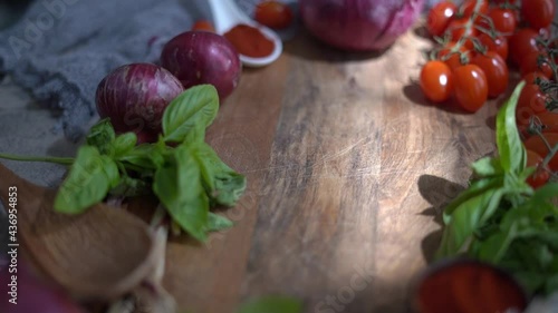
Looking at this photo, what's the depth of the cherry tomato at (470,87)? (Unit: cm) Approx. 73 cm.
What is the Euclidean distance between the basil leaf at (183,193) and the red onion at (137,98)? (Unit: cm) Approx. 10 cm.
Nearer to camera: the spot at pixel (520,12), or the basil leaf at (183,193)? The basil leaf at (183,193).
Along the viewing direction, how far away is the red onion at (137,98)? (Unit: cm) Approx. 66 cm.
How far does the spot at pixel (124,48) lie from the point of view of this shot? (Unit: cm) Approx. 79 cm.
How far back from the lens is the spot at pixel (554,236)? (Unit: cm) Approx. 58 cm.
